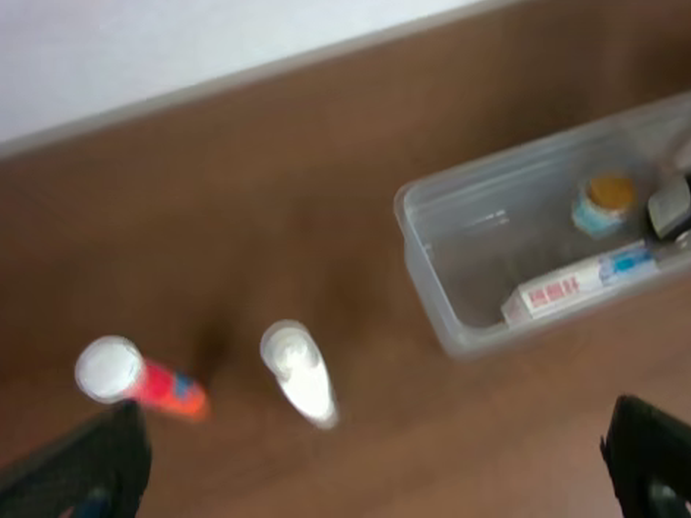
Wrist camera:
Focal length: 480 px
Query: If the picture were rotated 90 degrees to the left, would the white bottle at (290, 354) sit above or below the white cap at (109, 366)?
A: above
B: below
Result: A
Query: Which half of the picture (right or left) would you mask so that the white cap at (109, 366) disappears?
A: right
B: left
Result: B
